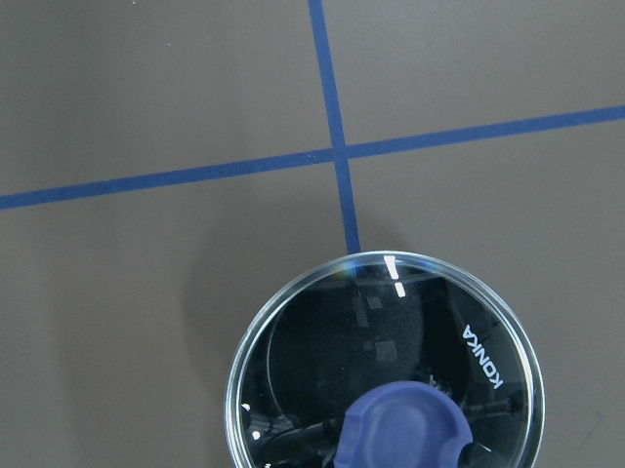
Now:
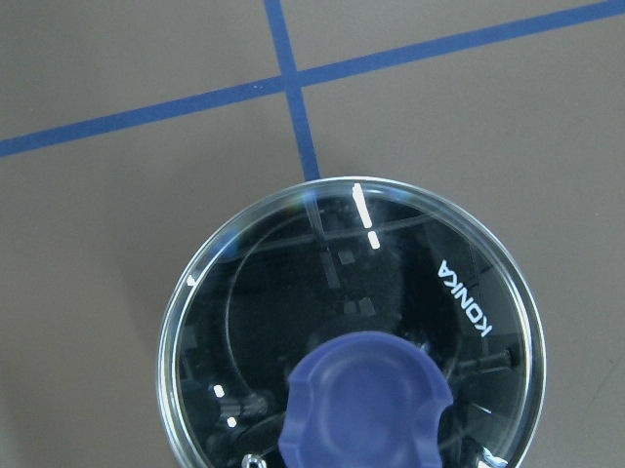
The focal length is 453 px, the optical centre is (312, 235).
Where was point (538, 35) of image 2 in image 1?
[551, 131]
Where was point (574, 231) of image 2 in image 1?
[573, 299]
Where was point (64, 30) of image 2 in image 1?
[152, 95]
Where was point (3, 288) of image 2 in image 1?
[76, 310]
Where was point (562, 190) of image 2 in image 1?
[564, 263]
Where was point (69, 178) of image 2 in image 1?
[144, 220]
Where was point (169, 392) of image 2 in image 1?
[232, 415]
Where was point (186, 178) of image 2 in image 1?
[243, 228]
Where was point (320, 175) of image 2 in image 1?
[359, 235]
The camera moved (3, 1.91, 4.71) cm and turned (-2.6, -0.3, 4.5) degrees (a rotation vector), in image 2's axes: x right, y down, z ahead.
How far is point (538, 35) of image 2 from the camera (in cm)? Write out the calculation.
In image 1: (551, 131)
Lens distortion: small
Corrected for the turn = (551, 131) rotated by (2.6, 0.3, -4.5) degrees = (547, 90)
Shift in y = 90 − 35 = 55 px
Pixels from centre = 90 − 235 = -145 px
Depth = (focal length × move down − pixels from centre × move ahead) / shift = (453 × 1.91 − (-145) × 4.71) / 55 = (865.23 − (-682.95)) / 55 = 1548.18 / 55 = 28.1 cm
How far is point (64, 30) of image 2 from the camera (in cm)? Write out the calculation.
In image 1: (152, 95)
Lens distortion: small
Corrected for the turn = (152, 95) rotated by (2.6, 0.3, -4.5) degrees = (141, 86)
Shift in x = 141 − 64 = 77 px
Pixels from centre = 141 − 312 = -171 px
Depth = (focal length × move right − pixels from centre × move ahead) / shift = (453 × 3 − (-171) × 4.71) / 77 = (1359 − (-805.41)) / 77 = 2164.41 / 77 = 28.1 cm
